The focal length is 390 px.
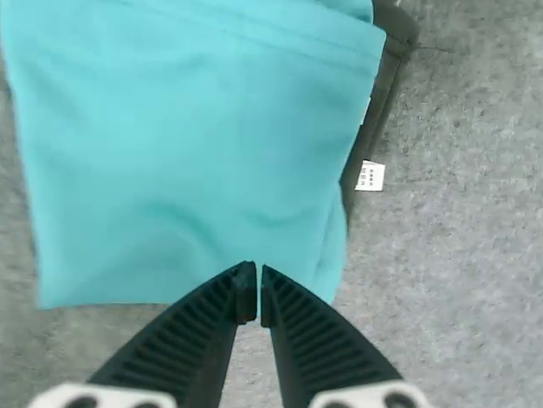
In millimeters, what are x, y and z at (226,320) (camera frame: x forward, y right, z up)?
(107, -12, -32)

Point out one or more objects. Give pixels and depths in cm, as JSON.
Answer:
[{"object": "dark shirt", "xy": [389, 78], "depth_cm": 19.2}, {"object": "white label", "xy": [371, 176], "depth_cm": 19.9}]

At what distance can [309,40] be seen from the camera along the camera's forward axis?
0.175 meters

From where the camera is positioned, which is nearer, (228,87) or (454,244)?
(228,87)

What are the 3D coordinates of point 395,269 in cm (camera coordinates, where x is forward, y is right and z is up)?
(24.5, 7.8, -4.2)

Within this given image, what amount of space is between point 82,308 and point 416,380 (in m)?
0.225

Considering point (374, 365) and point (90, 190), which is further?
point (90, 190)

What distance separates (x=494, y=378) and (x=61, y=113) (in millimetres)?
322

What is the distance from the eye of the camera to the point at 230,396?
10.18 inches

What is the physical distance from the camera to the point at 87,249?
19.1 centimetres

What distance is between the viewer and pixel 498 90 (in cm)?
21.6

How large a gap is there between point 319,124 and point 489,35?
0.108m

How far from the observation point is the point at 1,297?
0.723 feet

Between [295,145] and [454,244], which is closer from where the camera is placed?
[295,145]

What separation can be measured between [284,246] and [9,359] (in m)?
0.178

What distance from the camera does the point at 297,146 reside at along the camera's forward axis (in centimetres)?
18.6

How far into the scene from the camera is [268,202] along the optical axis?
0.189 m

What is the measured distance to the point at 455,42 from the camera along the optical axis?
0.205m
